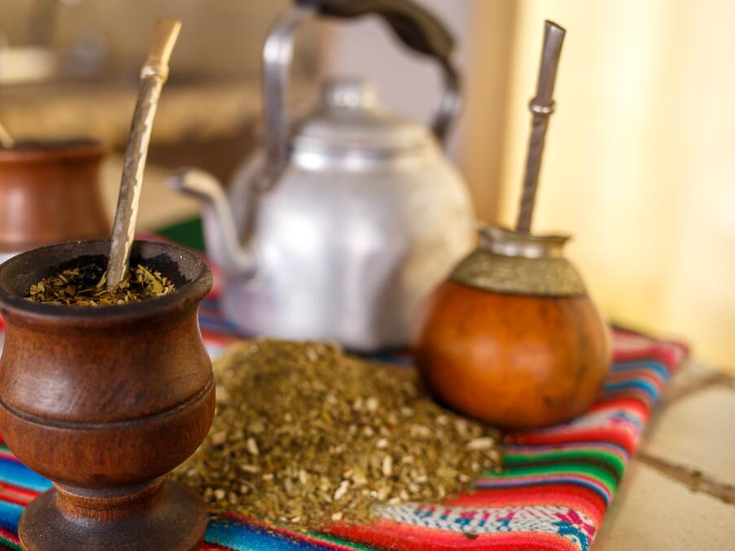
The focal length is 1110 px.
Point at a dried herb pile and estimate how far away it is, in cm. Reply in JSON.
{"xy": [327, 437], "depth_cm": 49.7}
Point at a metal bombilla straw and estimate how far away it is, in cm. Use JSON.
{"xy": [140, 147], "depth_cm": 44.7}
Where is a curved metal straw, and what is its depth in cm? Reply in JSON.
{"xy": [540, 121], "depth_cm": 49.0}
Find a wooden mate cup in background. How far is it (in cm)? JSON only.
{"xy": [37, 197], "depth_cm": 56.8}
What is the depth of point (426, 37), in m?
0.645
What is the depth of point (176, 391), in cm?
40.4
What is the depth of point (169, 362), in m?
0.403
